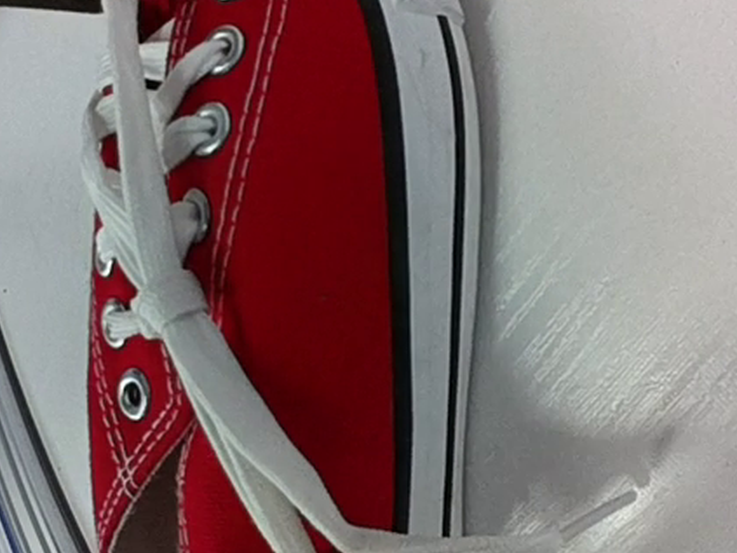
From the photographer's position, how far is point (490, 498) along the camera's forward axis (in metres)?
0.119

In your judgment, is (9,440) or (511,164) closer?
(511,164)

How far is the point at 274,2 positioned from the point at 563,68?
0.057 meters

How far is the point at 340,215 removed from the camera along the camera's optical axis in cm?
9.8

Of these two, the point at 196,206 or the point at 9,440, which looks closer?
the point at 196,206

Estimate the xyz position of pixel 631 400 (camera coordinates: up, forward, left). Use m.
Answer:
(-0.022, 0.102, -0.049)

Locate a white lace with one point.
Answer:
(154,271)

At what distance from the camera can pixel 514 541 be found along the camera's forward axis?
0.112 metres

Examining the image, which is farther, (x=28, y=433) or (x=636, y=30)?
(x=28, y=433)

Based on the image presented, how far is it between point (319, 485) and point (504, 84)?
86 mm

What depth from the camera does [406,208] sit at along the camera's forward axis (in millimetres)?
101

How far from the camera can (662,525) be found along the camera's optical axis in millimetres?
96

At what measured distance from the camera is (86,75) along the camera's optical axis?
244mm

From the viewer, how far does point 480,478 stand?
12.1 centimetres

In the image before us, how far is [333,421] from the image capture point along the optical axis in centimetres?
9.5

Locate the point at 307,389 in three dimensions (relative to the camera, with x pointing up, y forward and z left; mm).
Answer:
(-18, 95, 10)

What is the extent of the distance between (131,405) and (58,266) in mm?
182
